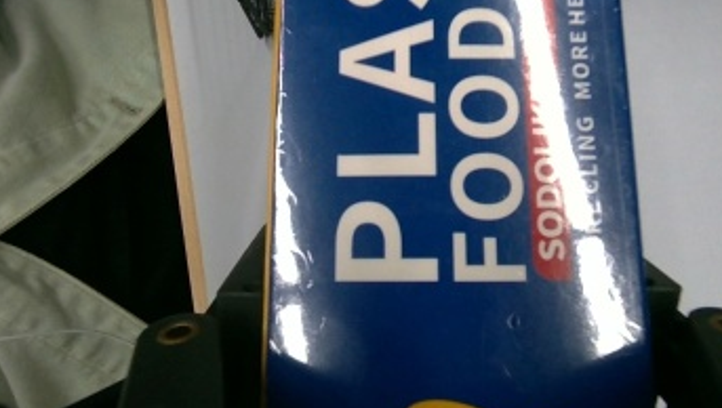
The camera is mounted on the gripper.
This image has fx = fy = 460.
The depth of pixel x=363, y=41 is 8 cm.
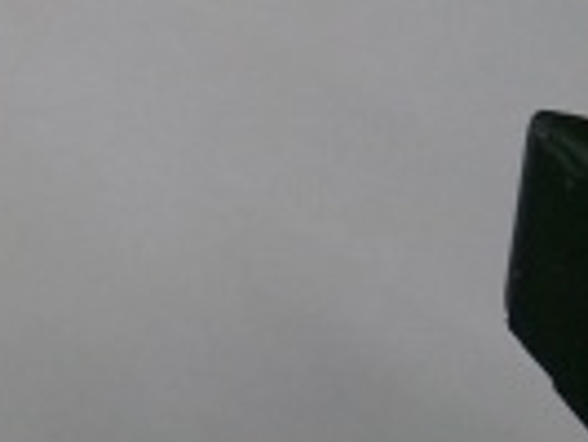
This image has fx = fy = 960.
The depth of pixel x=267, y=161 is 23 cm.
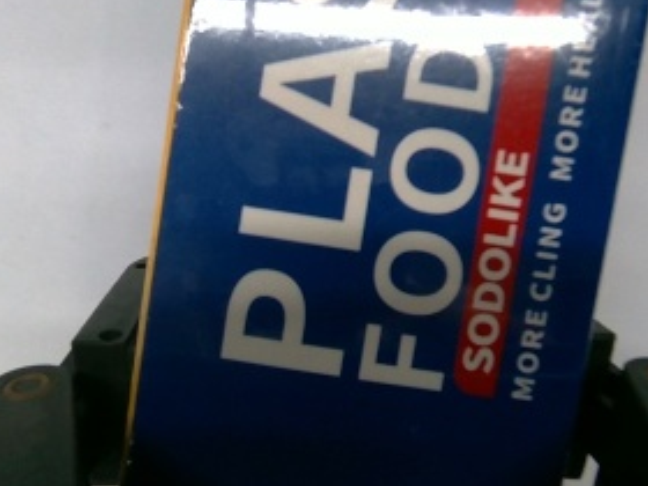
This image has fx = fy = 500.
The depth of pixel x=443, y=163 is 5 cm.
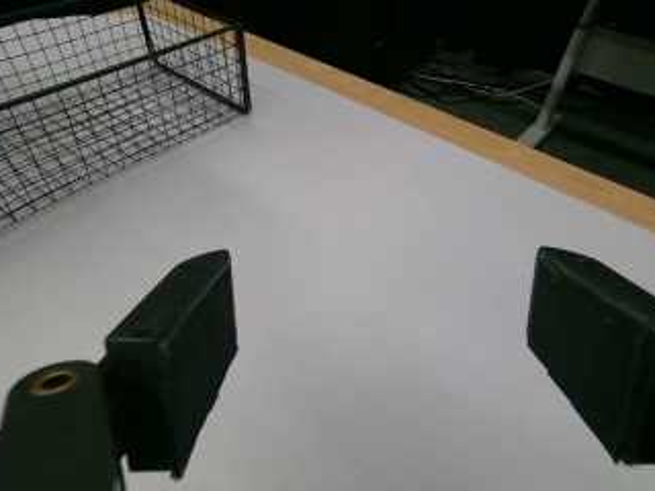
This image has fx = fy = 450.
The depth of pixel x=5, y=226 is 30 cm.
